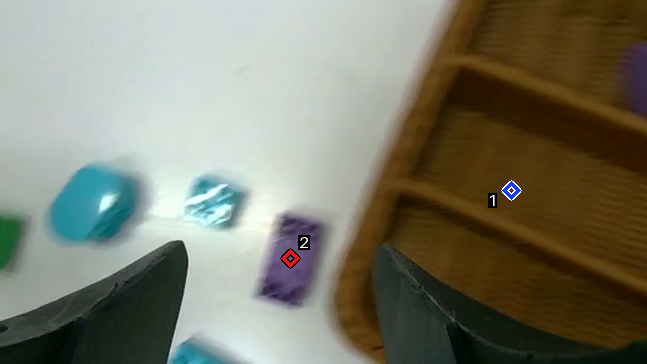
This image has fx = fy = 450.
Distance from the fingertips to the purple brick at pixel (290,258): 16.3 cm.
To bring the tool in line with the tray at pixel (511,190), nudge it right.
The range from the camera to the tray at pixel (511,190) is 31.1 cm.
